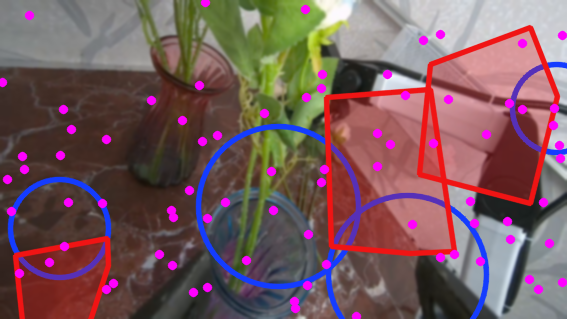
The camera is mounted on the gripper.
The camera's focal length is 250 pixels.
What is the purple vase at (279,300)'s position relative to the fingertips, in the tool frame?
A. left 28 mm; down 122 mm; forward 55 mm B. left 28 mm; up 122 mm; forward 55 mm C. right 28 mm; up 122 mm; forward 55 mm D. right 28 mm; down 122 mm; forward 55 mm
A.
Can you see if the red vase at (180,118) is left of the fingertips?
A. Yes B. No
A.
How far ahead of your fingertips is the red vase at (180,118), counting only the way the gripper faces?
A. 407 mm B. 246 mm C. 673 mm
B.
